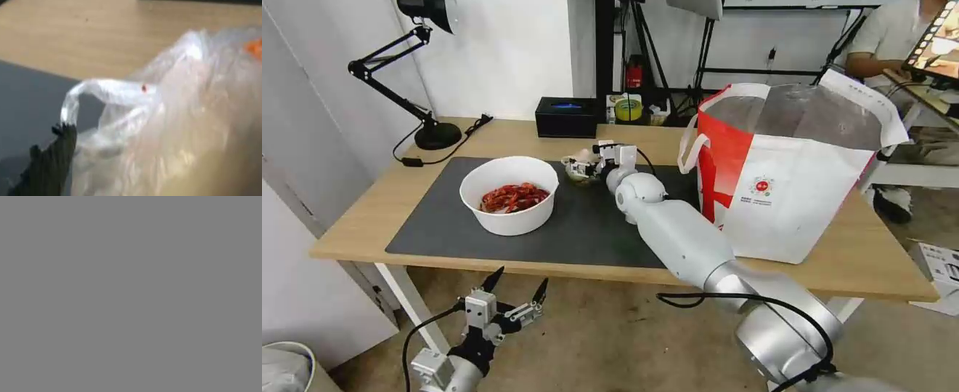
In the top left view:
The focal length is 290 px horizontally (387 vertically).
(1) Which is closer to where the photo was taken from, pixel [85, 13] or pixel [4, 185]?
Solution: pixel [4, 185]
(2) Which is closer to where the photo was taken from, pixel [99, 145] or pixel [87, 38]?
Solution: pixel [99, 145]
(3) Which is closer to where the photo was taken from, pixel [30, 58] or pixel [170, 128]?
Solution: pixel [170, 128]
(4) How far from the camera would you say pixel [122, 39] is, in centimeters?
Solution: 33.6 cm
